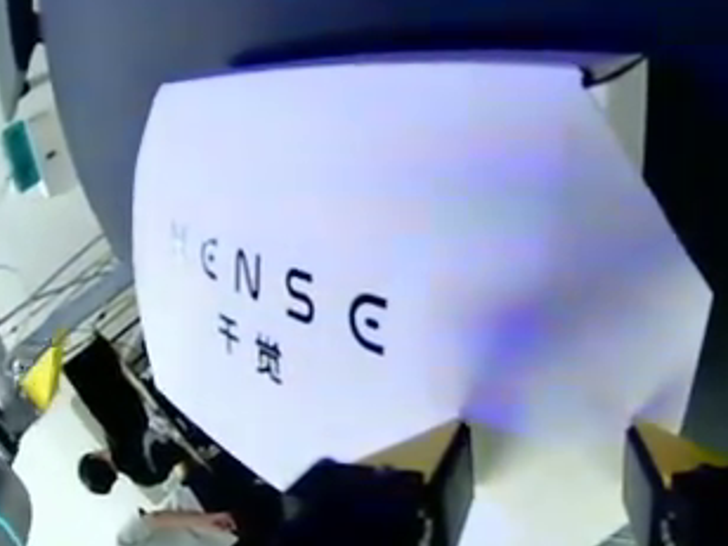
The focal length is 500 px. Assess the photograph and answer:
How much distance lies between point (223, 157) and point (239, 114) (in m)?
0.02

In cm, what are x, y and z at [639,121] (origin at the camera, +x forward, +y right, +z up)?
(10.4, 6.6, 3.8)

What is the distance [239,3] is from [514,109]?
16.4 cm

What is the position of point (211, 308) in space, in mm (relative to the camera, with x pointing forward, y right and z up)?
(204, -66, -15)

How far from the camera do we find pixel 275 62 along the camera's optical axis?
20.2 centimetres

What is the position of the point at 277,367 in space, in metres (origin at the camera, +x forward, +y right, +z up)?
(0.177, -0.033, -0.034)

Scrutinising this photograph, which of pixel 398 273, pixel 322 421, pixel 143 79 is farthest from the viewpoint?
pixel 143 79

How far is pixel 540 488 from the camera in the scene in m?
0.12

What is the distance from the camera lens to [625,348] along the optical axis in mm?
100

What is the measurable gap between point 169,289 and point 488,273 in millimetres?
177

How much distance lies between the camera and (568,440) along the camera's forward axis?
0.11m

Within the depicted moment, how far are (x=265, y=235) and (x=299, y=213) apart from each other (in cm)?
2.0

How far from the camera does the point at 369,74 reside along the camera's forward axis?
12.3cm

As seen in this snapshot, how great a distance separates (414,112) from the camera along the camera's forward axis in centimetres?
11.5

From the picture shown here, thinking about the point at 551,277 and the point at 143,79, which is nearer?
the point at 551,277

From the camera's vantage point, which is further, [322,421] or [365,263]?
[322,421]

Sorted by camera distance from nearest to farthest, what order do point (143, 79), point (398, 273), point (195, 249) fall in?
point (398, 273) < point (195, 249) < point (143, 79)

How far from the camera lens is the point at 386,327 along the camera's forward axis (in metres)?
0.14

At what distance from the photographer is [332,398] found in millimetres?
160

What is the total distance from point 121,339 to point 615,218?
2.40m

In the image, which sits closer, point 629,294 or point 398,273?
point 629,294

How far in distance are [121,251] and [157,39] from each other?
0.39 metres

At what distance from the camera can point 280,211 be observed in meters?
0.16
